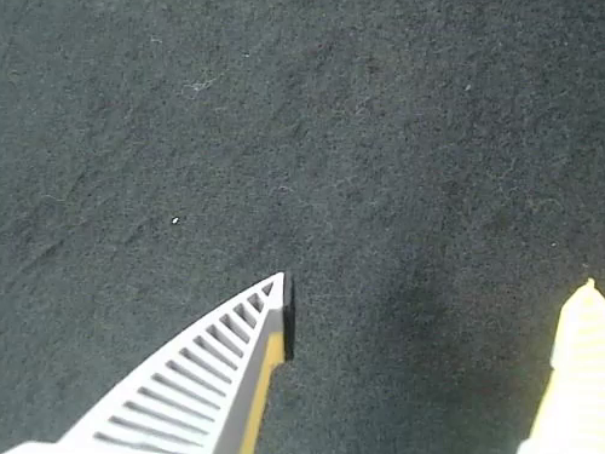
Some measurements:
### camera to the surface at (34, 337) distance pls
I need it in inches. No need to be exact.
Approx. 7 in

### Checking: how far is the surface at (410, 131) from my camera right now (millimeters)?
Approx. 175 mm

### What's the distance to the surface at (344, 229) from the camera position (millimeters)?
Approx. 171 mm

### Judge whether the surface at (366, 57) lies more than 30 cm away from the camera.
No

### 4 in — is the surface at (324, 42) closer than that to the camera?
No

